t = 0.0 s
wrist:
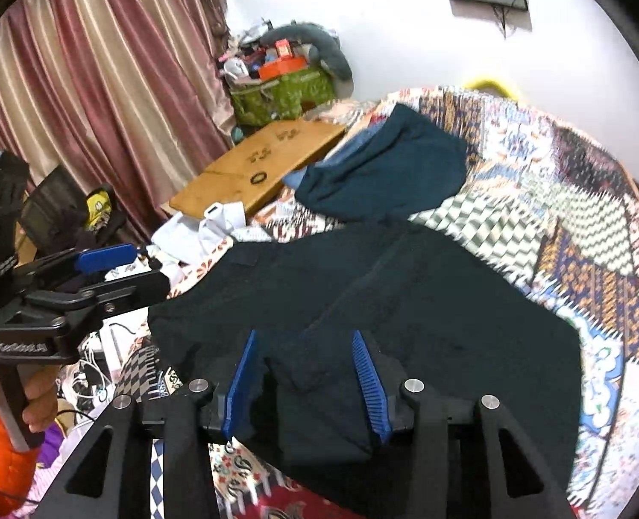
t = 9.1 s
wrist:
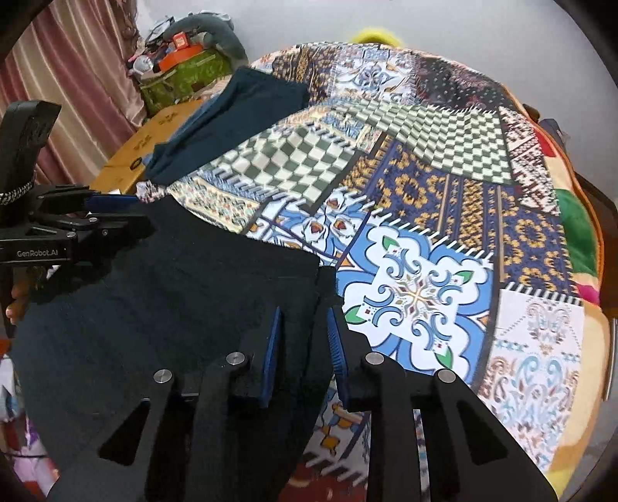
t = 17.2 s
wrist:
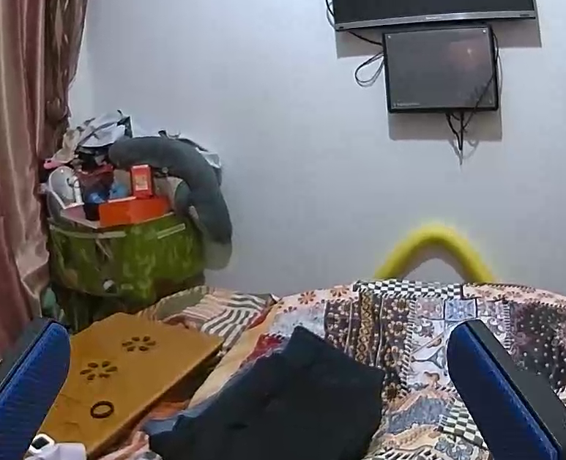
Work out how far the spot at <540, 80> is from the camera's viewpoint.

around 133.6 cm

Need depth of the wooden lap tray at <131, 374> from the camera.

around 84.6 cm

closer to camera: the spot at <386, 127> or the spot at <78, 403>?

the spot at <78, 403>

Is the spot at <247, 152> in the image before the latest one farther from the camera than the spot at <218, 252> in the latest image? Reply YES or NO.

NO

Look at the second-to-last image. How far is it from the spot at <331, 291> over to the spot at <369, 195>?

around 12.1 cm

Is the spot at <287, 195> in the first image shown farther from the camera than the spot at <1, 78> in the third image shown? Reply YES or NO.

NO

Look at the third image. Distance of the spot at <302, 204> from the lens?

around 182.4 cm

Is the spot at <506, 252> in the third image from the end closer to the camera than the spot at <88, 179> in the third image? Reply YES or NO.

YES

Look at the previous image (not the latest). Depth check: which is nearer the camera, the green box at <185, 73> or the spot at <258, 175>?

the spot at <258, 175>

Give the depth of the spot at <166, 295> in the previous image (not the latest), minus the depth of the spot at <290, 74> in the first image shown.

-108.4 cm

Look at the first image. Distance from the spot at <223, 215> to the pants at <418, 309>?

around 45.5 cm

